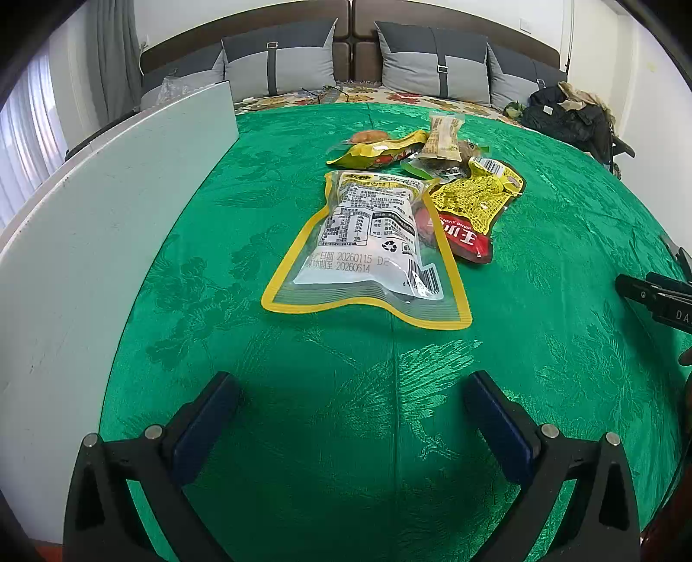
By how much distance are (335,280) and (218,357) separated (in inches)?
2.81

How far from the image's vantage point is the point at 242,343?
0.13 meters

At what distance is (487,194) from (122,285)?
0.29m

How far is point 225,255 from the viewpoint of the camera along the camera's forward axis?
0.17 metres

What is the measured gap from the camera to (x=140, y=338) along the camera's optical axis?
0.415 ft

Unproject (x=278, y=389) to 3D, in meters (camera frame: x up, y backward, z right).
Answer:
(-0.042, -0.113, -0.032)

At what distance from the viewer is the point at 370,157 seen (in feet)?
0.71

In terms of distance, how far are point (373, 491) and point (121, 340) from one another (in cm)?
16.9

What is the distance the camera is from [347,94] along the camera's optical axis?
2.866ft

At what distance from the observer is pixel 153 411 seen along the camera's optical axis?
0.329 ft

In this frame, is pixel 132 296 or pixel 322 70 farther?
pixel 322 70

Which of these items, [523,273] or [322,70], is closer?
[523,273]

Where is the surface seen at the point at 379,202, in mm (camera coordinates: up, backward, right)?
(57, -154, 19)

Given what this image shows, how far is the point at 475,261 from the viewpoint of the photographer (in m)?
0.15

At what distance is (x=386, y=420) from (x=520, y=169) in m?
0.35

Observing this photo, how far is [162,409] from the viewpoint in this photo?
0.334 ft

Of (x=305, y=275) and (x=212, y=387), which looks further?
(x=305, y=275)
